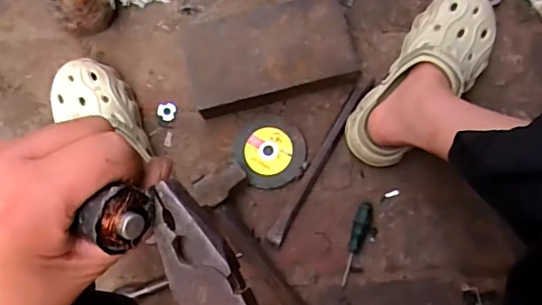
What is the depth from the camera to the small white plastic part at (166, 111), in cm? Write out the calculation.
Opposite edges: (156, 111), (176, 111)
Real size parallel to the image plane: about 2.9 cm
Size in the image = 176 - 156 = 20 px
Focal length: about 520 px
Depth = focal length * real size / size in the image = 520 * 2.9 / 20 = 75.4 cm
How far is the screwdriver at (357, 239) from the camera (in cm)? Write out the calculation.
Opposite edges: (368, 202), (343, 287)
Real size parallel to the image plane: about 12.2 cm
Size in the image = sqrt((368 - 343)^2 + (287 - 202)^2) = 89 px
Depth = focal length * real size / size in the image = 520 * 12.2 / 89 = 71.3 cm
